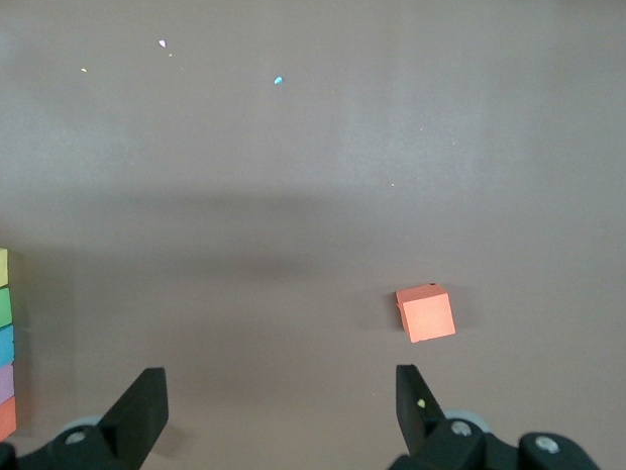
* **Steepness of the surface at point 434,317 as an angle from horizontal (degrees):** 1°
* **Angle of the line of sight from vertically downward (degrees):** 10°
